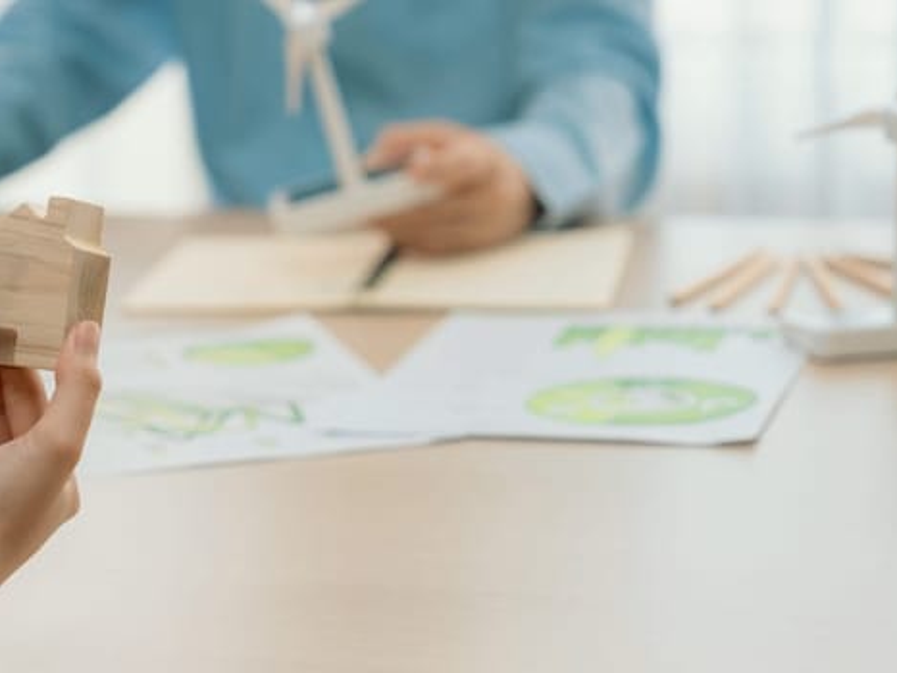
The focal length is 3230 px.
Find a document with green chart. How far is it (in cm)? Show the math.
Pixel: (580, 379)
Opposite edges: (318, 410), (795, 372)
Size in pixels = √((795 - 318)² + (410 - 372)²) = 479 px
Actual size ≈ 28.5 cm
Distance from the camera = focal length · actual size / size in pixels = 3230 · 28.5 / 479 = 192.2 cm
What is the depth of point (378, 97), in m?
2.770
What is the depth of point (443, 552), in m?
1.632
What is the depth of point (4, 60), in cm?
274.0
